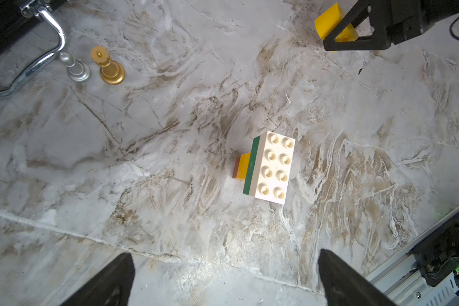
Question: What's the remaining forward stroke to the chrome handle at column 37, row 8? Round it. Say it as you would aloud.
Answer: eight inches

